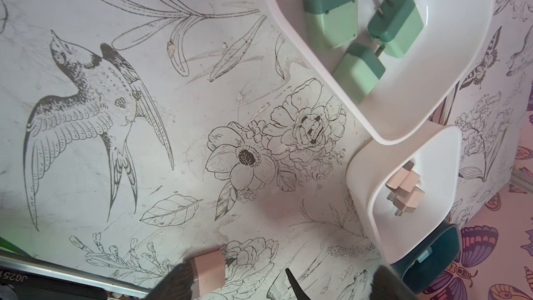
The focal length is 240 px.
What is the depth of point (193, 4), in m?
0.177
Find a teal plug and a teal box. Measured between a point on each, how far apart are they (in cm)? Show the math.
Teal plug: pixel (395, 26), depth ≈ 23.5 cm
Teal box: pixel (357, 73), depth ≈ 24.2 cm
Gap in the image plane ≈ 5.5 cm
Depth gap = 24.2 - 23.5 = 0.7 cm
Total distance = sqrt(gap in the image plane^2 + depth gap^2) = sqrt(5.5^2 + 0.7^2) = 5.5 cm
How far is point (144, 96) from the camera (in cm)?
18.9
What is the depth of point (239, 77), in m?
0.217
